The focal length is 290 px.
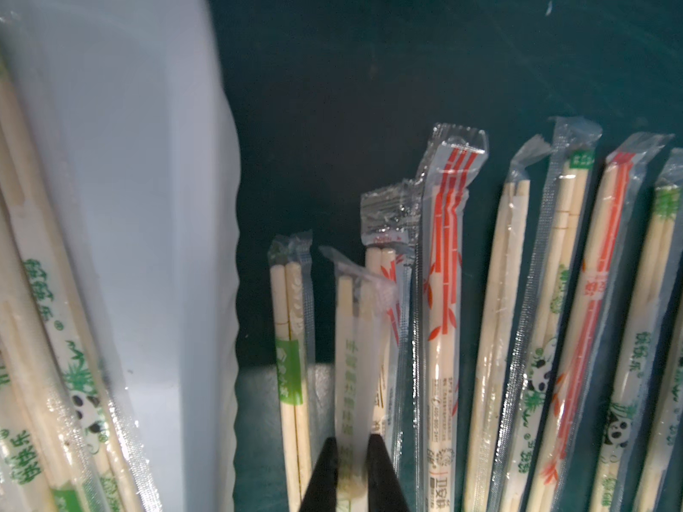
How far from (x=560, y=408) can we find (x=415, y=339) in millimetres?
83

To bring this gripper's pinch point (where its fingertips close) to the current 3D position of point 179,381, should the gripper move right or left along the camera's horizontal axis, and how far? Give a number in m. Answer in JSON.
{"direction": "left", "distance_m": 0.068}

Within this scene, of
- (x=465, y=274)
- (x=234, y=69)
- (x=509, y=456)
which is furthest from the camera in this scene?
(x=509, y=456)

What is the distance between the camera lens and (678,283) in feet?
0.409

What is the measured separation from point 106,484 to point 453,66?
203 mm

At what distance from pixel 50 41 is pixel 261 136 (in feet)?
0.200

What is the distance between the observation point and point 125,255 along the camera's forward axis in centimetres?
10.1

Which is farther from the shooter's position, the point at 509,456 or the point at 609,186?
the point at 509,456

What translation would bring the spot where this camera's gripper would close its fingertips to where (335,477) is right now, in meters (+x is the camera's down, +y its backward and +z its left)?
(-0.001, 0.021, 0.006)

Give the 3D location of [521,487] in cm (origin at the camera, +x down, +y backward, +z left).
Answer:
(11.3, -14.1, -9.4)

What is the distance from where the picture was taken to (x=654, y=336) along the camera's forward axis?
5.09 inches

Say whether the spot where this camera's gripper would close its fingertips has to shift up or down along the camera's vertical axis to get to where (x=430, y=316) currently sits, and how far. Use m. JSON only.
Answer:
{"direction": "up", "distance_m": 0.031}

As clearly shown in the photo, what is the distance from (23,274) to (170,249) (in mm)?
45

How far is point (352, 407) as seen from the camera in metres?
0.091

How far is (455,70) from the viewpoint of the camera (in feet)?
0.324

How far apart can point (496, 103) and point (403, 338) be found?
0.293ft

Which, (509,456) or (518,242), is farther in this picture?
(509,456)

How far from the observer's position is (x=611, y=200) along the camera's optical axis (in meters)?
0.111

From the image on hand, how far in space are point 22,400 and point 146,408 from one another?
0.129 ft

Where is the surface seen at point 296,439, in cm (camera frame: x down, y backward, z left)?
(7.4, -12.0, 1.9)

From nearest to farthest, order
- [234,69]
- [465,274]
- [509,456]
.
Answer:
[234,69]
[465,274]
[509,456]

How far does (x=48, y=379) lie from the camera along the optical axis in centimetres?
10.5

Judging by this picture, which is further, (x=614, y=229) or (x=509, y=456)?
(x=509, y=456)

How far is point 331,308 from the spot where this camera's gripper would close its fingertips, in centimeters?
4.1

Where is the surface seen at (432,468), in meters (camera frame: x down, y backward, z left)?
(0.096, -0.132, -0.044)

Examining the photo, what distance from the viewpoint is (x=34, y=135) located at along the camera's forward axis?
0.303 feet

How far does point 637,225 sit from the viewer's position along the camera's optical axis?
116mm
